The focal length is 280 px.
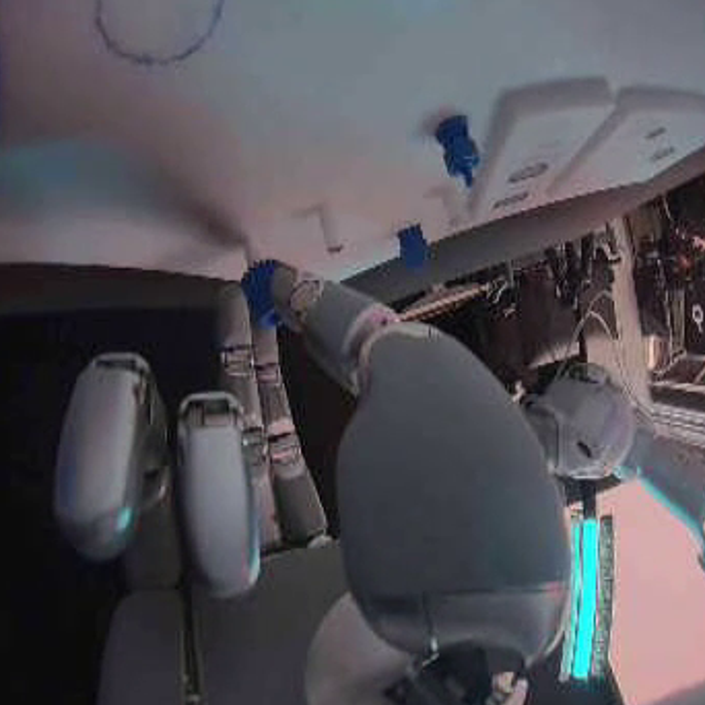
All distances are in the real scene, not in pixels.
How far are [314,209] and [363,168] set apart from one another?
0.03 metres

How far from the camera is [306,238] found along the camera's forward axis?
157mm

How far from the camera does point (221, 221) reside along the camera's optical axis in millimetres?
106

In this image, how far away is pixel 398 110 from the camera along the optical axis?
0.08 m

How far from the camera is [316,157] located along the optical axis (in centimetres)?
9.3

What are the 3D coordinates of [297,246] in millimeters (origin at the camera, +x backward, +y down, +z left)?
(-165, -52, 33)

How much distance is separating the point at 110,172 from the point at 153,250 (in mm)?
50

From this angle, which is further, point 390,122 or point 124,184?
point 390,122

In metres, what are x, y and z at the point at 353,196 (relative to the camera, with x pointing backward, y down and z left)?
(-0.131, -0.062, -0.001)

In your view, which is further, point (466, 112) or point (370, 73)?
point (466, 112)

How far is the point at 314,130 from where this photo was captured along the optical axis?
0.260 ft

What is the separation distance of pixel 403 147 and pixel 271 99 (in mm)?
60

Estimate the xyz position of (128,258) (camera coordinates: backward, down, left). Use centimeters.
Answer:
(-9.3, -3.5, 9.5)

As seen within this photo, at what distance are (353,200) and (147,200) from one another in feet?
0.31

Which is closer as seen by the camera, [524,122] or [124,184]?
[124,184]

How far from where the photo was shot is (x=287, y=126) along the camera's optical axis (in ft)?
0.24

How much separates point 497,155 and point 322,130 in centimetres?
8.6

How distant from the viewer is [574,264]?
60.8 cm

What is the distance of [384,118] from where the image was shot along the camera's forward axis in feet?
0.27

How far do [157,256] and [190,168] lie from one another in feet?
0.17

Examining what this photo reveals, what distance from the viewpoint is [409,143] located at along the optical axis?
0.332 feet
